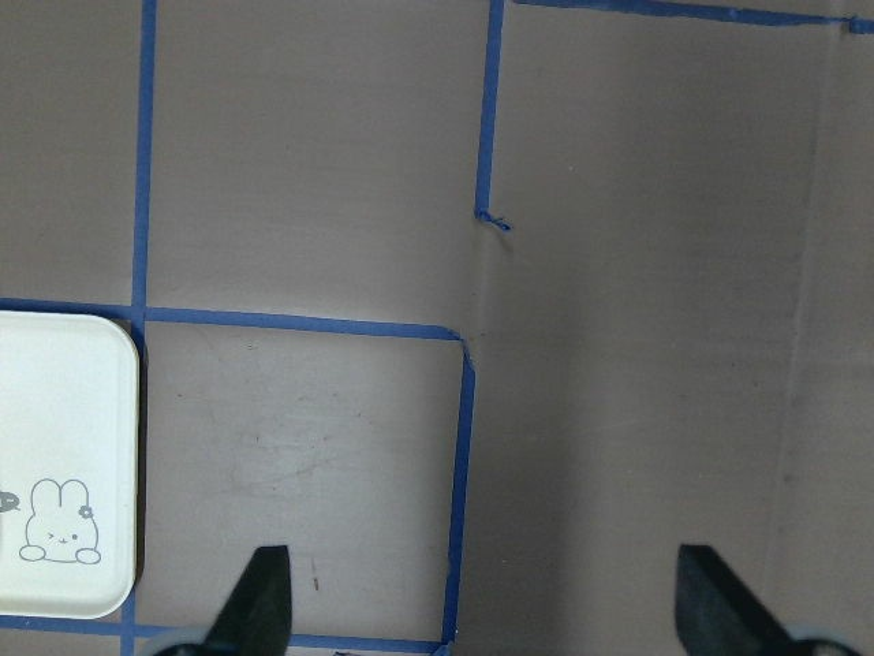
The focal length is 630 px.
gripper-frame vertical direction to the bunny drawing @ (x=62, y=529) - down
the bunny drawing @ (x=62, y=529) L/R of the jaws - left
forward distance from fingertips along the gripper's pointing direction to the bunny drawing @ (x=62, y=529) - 0.292 m
